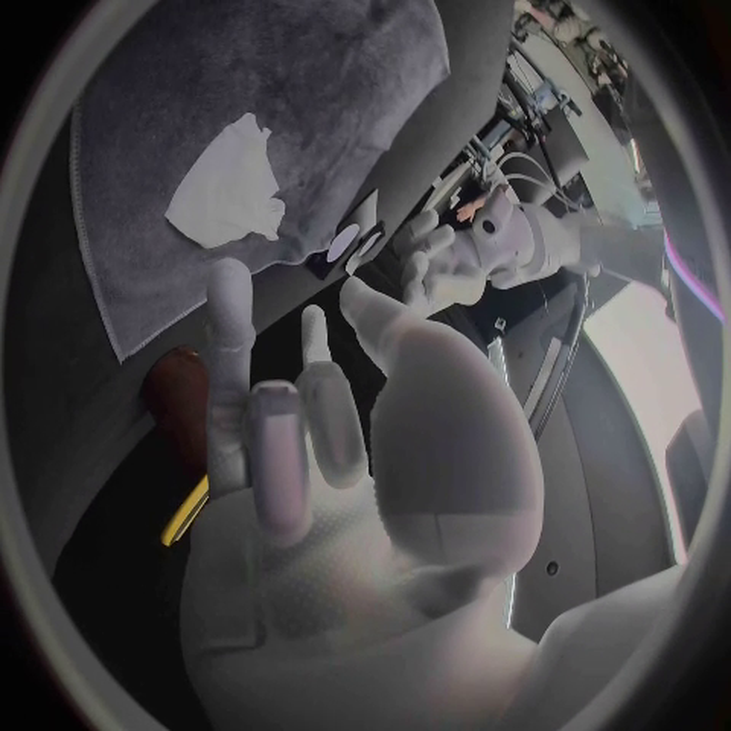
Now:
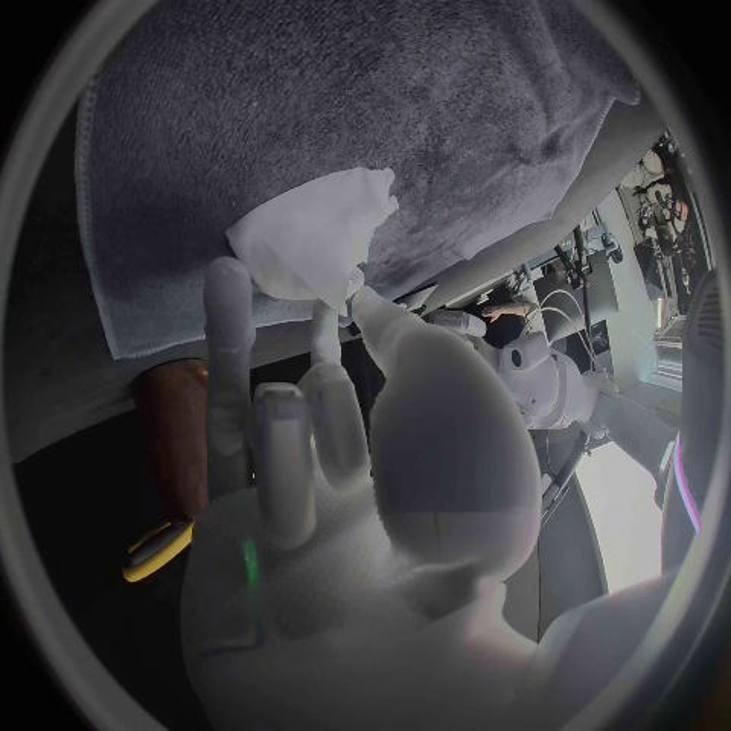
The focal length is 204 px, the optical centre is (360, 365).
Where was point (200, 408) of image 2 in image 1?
[196, 378]
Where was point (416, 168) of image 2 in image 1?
[268, 100]
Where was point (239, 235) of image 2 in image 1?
[174, 213]
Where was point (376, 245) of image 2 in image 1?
[280, 172]
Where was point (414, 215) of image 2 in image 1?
[295, 131]
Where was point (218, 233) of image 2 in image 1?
[160, 218]
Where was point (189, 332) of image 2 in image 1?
[168, 315]
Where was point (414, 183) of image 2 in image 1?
[276, 110]
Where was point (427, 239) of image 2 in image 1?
[325, 146]
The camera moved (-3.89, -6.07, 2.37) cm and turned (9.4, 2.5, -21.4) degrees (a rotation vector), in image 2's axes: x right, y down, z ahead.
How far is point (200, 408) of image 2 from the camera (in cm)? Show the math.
Same point in image 1: (196, 378)
Lens distortion: too large to triangulate
Depth by eye ~ 15.2 cm
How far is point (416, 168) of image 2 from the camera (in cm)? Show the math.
Same point in image 1: (268, 100)
Lens distortion: too large to triangulate
Depth by eye ~ 8.0 cm
